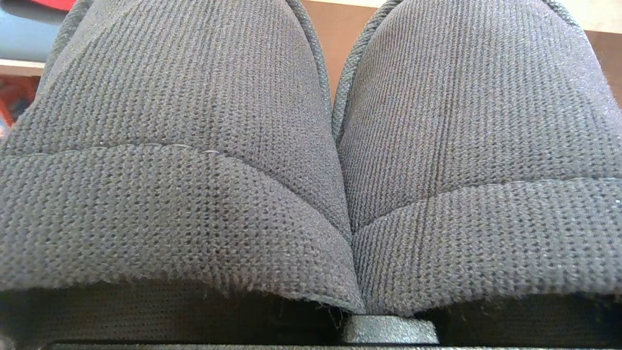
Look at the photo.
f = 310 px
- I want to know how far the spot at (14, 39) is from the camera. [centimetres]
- 60.5 centimetres
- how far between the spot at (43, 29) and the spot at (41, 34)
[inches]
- 0.5 inches
